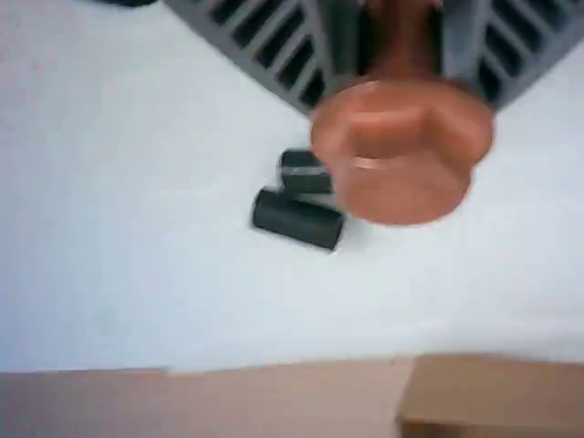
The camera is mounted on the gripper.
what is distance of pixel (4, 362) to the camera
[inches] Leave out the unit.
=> 9
